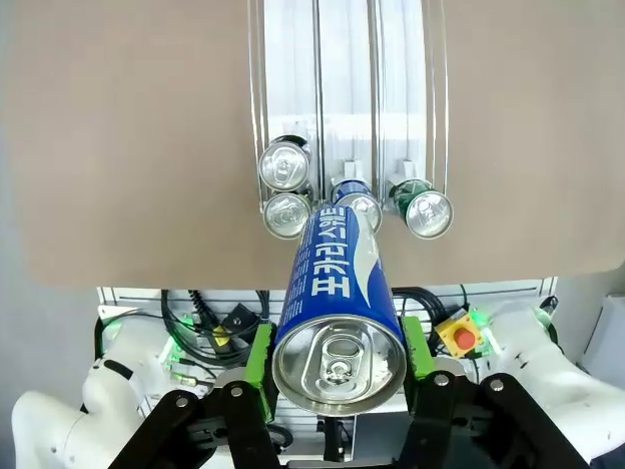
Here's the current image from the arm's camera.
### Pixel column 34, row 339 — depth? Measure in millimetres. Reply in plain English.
In this image, the depth of pixel column 34, row 339 is roughly 1725 mm.

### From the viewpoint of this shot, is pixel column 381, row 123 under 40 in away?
Yes.

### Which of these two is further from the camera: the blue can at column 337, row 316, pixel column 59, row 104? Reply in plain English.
Measured from the camera, the farther of the blue can at column 337, row 316 and pixel column 59, row 104 is pixel column 59, row 104.

